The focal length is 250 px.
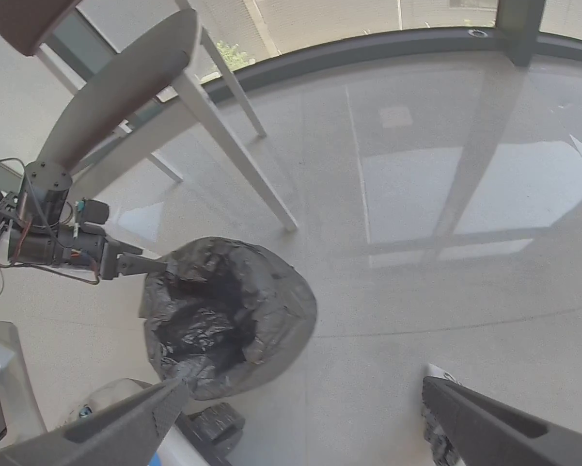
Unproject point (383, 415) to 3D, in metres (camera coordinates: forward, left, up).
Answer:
(0.380, -0.174, -0.341)

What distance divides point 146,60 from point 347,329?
55.4 centimetres

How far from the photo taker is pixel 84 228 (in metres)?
0.256

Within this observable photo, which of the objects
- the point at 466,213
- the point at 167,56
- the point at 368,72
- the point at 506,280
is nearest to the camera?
the point at 167,56

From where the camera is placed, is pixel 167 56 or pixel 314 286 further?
pixel 314 286

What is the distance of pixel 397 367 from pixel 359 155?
1.694 ft

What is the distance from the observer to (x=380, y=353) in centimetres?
43.3

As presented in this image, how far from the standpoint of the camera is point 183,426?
306mm

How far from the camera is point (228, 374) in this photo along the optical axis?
27.7 cm

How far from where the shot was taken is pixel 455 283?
1.435ft

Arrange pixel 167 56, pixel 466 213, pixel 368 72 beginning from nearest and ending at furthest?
pixel 167 56, pixel 466 213, pixel 368 72

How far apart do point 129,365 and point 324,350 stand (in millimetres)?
595

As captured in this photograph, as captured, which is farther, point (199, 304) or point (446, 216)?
point (446, 216)

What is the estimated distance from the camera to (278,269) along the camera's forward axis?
1.162ft

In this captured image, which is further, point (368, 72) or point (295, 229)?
point (368, 72)

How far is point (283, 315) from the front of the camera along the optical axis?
29.9cm

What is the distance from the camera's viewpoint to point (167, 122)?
29.7 centimetres

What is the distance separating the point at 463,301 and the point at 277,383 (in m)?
0.419

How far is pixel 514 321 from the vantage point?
36.3 centimetres

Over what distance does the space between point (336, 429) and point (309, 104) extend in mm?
899

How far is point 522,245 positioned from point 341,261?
406 mm

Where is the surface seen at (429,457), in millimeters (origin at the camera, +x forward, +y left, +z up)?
(315, -256, -410)

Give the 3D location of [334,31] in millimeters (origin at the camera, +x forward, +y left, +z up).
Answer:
(782, -149, 743)
